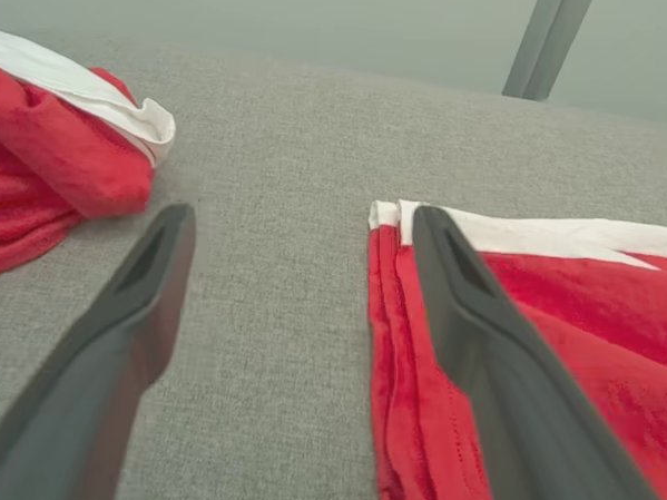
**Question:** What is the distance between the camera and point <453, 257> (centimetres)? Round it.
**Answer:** 9 cm

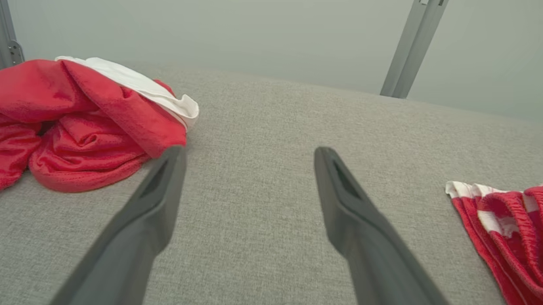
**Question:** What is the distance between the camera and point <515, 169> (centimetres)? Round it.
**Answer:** 36 cm

